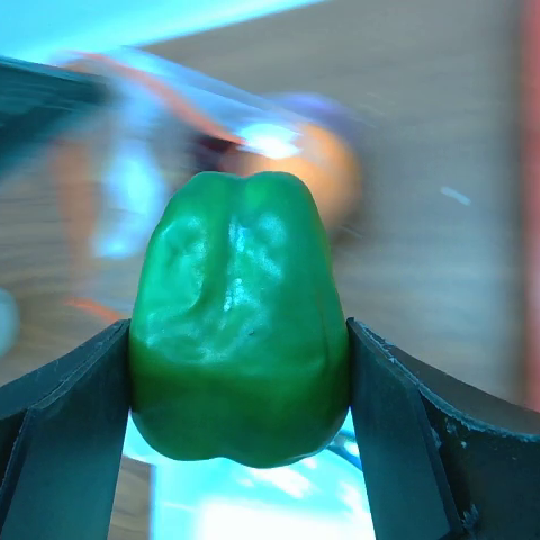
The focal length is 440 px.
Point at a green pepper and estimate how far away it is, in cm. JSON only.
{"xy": [240, 340], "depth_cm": 11.7}
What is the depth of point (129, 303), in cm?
51.3
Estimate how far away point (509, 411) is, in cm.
7.4
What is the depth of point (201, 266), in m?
0.124
